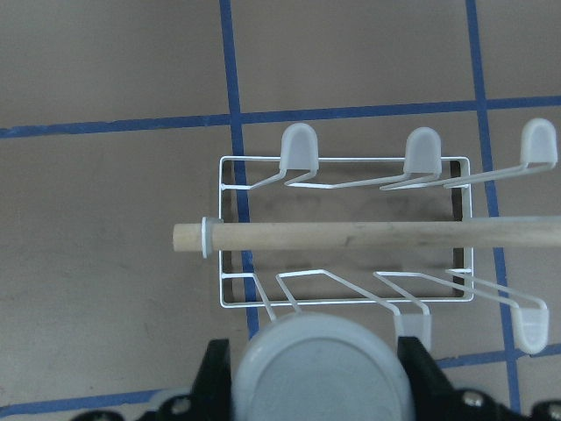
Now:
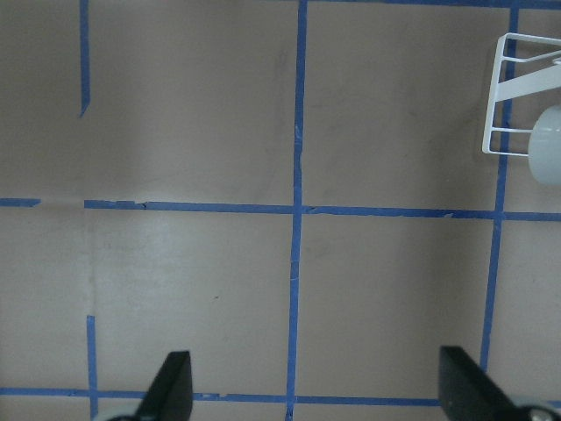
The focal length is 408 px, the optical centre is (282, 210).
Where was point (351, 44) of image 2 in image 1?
[30, 187]
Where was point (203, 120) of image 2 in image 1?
out of view
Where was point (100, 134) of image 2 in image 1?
out of view
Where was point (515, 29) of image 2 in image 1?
[240, 148]
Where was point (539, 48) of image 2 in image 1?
[273, 168]
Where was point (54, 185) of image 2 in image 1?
out of view
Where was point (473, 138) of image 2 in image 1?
[208, 286]
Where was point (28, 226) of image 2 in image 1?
out of view
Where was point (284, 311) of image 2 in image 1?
out of view
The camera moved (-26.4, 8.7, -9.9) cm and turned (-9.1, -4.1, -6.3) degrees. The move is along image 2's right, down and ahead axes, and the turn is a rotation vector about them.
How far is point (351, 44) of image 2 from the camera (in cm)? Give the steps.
Match in image 1: (30, 187)
Lens distortion: small
With the camera's turn undone = (30, 187) rotated by (9.1, 4.1, 6.3) degrees = (70, 97)
Parallax in x = 70 - 351 = -281 px
Pixels from centre = 70 - 282 = -212 px
Depth = (focal length * move right - pixels from centre * move ahead) / parallax = (408 * (-26.4) - (-212) * (-9.9)) / (-281) = (-10771.2 - 2098.8) / (-281) = -12870 / (-281) = 45.8 cm
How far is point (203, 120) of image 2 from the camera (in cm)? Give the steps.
Match in image 1: out of view, so can't triangulate
Estimated depth: about 46.7 cm
